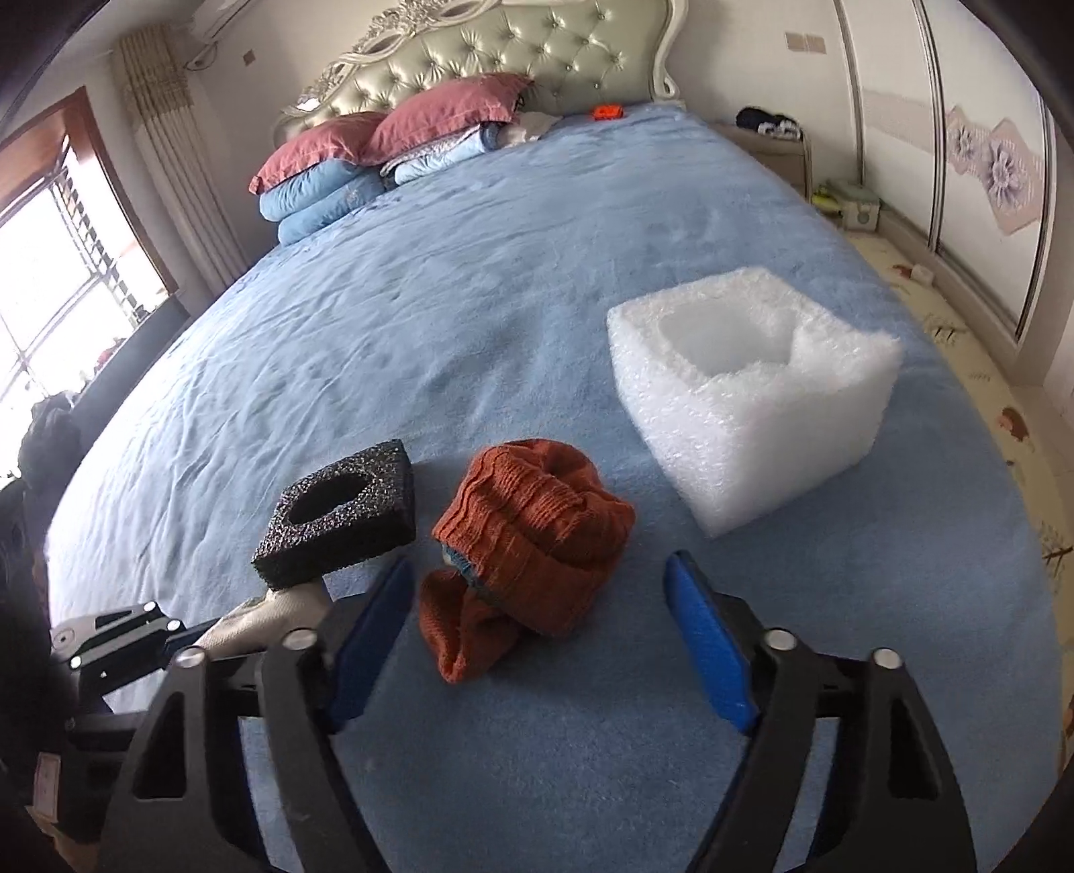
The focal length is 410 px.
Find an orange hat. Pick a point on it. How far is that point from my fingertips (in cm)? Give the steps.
Where the fingertips would meet: pixel (538, 566), depth: about 12.9 cm
Orange hat: pixel (531, 531), depth: about 11.6 cm
Forward = object depth - fingertip depth = 11.6 - 12.9 = -1.3 cm
Right of the fingertips: about -0.2 cm
Down from the fingertips: about -1.4 cm
Straight-line distance = sqrt(forward^2 + right^2 + down^2) = sqrt((-1.3)^2 + (-0.2)^2 + (-1.4)^2) = 1.9 cm
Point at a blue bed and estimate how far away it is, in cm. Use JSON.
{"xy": [470, 283], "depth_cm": 33.9}
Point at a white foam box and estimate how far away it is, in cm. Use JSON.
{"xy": [752, 397], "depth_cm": 9.9}
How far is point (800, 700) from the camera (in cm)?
5.1
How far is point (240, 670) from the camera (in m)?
0.067
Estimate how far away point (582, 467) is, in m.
0.141
